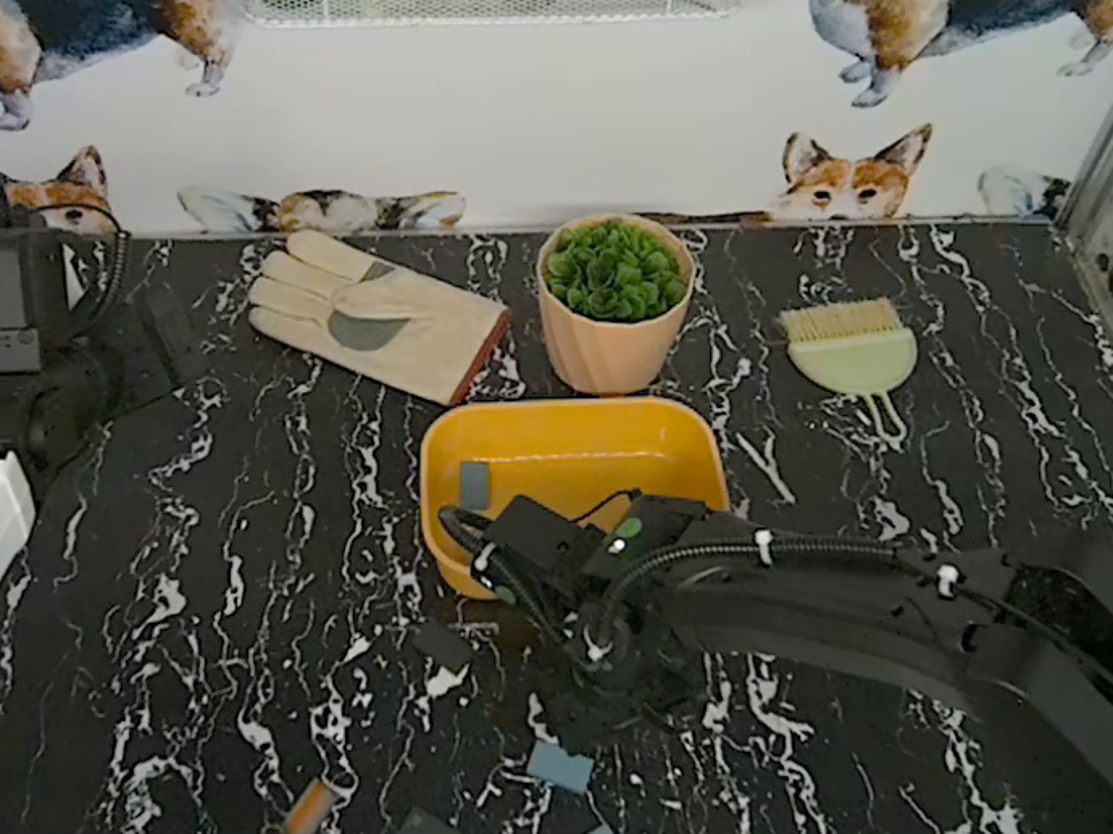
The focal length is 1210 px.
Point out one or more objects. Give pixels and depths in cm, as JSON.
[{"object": "black eraser", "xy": [436, 638], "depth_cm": 96.0}, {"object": "blue eraser", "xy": [557, 765], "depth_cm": 88.8}, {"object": "pink pot green plant", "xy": [615, 291], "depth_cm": 104.3}, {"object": "beige work glove", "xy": [321, 296], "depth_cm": 117.4}, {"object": "orange white eraser", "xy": [310, 810], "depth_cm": 86.2}, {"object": "black eraser", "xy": [423, 833], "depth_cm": 85.6}]
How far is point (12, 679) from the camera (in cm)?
93.9
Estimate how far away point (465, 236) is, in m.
1.247
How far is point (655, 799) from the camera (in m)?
0.875
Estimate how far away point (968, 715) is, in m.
0.493
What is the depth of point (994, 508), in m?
1.028
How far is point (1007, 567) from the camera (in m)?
0.530
